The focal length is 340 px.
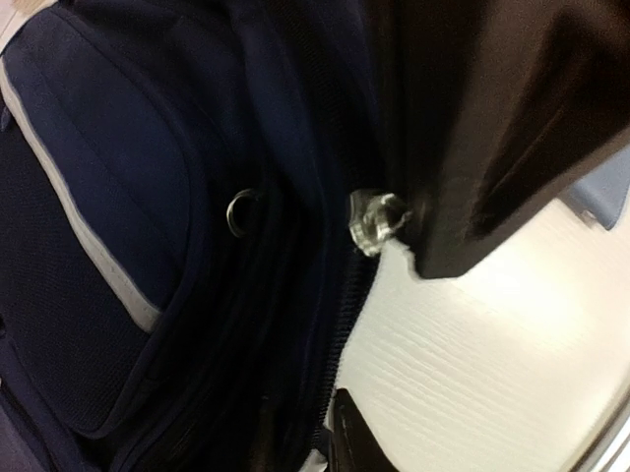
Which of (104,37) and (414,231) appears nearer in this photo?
(414,231)

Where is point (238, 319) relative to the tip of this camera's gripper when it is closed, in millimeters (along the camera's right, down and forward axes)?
(-23, -23, 12)

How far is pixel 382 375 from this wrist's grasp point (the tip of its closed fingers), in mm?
84

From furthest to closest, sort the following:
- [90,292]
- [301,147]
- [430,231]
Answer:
1. [90,292]
2. [301,147]
3. [430,231]

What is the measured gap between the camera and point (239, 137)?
10.6cm

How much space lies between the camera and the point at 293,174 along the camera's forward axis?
3.76 inches

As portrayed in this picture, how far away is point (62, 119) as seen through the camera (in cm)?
11.2

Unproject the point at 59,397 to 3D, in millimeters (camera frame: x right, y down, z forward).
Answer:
(-112, 76, 110)

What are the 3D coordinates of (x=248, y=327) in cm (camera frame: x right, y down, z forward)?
(-1.9, 3.3, 10.8)

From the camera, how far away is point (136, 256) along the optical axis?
0.099 meters

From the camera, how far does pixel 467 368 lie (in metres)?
0.155

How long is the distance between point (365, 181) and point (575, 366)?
182 millimetres

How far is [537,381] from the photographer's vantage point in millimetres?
147

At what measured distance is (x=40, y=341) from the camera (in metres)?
0.110

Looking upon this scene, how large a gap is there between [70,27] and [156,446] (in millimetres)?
204

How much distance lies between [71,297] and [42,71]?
0.113 meters

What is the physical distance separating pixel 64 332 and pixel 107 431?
0.046 meters

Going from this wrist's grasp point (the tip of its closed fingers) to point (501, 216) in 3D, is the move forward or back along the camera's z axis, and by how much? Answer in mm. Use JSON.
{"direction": "back", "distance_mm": 36}

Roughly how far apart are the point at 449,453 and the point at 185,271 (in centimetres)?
17.8

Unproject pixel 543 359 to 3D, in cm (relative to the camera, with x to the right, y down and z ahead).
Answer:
(13.4, 7.3, 14.7)

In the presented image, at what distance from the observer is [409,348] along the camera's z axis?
0.161m

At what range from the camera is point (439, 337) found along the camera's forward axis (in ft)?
0.521

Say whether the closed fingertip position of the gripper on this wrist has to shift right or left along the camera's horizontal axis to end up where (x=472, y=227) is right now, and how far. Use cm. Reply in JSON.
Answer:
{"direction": "right", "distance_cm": 3.1}

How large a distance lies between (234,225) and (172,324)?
0.037 meters

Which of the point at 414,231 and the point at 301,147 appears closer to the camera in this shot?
the point at 414,231

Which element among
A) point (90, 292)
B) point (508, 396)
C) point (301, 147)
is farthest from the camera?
point (508, 396)

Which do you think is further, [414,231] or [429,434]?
[429,434]
